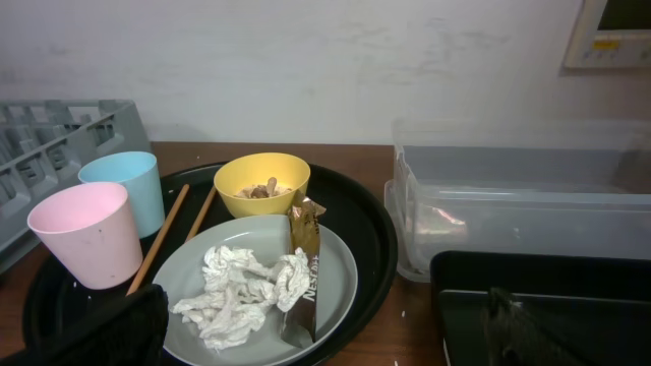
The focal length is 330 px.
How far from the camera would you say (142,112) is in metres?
0.63

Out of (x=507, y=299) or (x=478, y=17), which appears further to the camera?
(x=478, y=17)

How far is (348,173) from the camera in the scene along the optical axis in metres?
0.52

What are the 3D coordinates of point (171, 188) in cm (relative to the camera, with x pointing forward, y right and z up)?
(47.6, -21.9, -0.9)

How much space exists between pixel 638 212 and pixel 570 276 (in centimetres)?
7.3

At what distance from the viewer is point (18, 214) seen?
343 mm

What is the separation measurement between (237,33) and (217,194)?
0.923 feet

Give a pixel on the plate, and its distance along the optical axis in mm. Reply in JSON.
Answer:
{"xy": [336, 265], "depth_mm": 326}

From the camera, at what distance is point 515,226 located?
281 mm

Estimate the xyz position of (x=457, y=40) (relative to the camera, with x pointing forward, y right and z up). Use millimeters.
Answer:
(527, 216, 228)

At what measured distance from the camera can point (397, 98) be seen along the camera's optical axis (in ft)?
1.89

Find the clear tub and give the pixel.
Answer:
[519, 204]

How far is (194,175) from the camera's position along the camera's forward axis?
491 mm

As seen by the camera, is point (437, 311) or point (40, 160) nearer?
point (437, 311)

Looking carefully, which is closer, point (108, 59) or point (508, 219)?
point (508, 219)

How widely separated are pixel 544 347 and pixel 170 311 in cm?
29.1

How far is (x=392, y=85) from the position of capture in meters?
0.57

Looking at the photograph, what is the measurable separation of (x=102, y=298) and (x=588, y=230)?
441 millimetres

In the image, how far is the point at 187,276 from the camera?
0.33 metres
